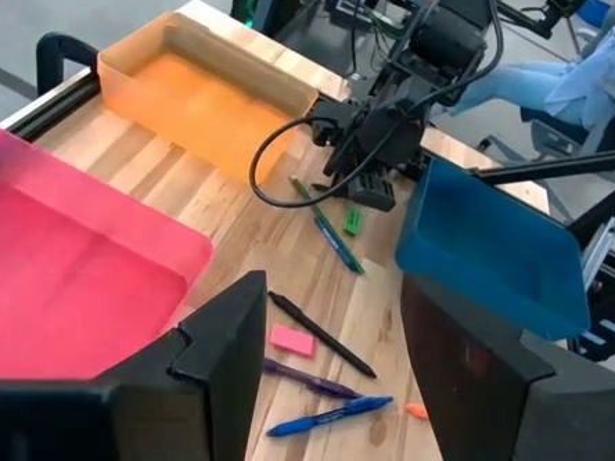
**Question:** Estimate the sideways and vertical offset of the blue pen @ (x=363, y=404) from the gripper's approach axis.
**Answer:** 0.052 meters right, then 0.279 meters down

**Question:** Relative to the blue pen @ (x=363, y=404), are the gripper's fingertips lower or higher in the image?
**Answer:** higher

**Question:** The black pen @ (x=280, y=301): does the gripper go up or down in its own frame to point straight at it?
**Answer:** down

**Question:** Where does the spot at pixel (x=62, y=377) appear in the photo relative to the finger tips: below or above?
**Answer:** below

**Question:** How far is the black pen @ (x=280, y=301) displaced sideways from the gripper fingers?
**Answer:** 0.034 meters left

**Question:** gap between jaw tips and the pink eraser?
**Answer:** 0.379 meters

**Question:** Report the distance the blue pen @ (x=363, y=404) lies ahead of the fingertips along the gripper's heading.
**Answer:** 0.264 meters

